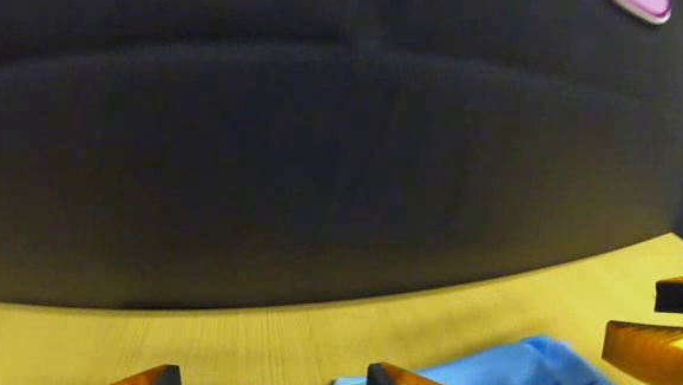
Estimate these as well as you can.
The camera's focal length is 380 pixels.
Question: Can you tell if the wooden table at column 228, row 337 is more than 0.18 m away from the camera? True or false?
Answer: true

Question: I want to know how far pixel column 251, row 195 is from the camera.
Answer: The camera is separated from pixel column 251, row 195 by 0.212 m.

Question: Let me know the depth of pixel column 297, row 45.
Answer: From the viewpoint of this photo, pixel column 297, row 45 is 0.161 m away.

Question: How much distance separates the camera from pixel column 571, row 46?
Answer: In this image, the depth of pixel column 571, row 46 is roughly 0.194 m.

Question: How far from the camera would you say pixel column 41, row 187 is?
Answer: The camera sees pixel column 41, row 187 at a depth of 0.170 m.

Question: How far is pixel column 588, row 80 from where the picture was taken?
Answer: The depth of pixel column 588, row 80 is 0.213 m.

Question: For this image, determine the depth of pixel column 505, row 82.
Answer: Pixel column 505, row 82 has a depth from the camera of 0.199 m.

